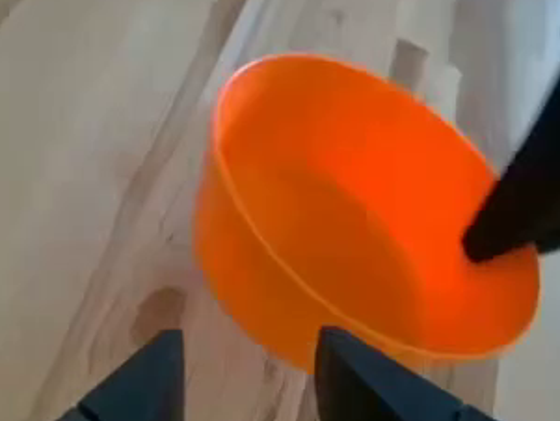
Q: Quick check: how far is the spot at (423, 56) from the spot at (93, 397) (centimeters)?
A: 33.6
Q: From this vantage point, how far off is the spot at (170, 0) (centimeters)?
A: 31.1
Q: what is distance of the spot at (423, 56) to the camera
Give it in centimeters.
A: 37.2
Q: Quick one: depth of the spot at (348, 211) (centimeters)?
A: 24.1
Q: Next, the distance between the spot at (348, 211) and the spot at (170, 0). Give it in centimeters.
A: 15.2
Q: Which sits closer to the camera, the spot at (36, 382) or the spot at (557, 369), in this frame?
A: spot at (36, 382)
